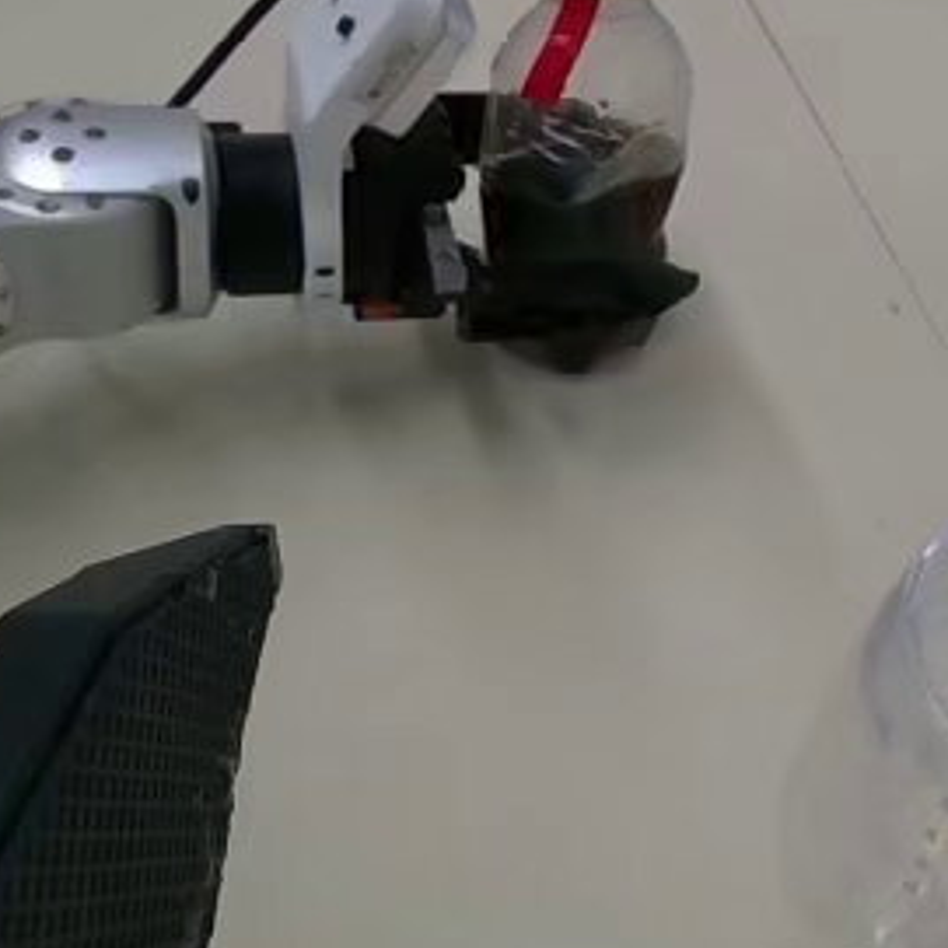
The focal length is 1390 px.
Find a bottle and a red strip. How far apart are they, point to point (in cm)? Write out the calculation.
Bottle: at (585, 155), depth ~ 41.8 cm
Red strip: at (575, 12), depth ~ 39.8 cm
Difference in the image plane ~ 3.8 cm
Depth difference = 41.8 - 39.8 = 2.0 cm
Total distance = sqrt(difference in the image plane**2 + depth difference**2) = sqrt(3.8**2 + 2.0**2) = 4.3 cm
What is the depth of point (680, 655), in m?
0.41
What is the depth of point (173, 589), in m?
0.08
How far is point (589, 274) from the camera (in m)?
0.44
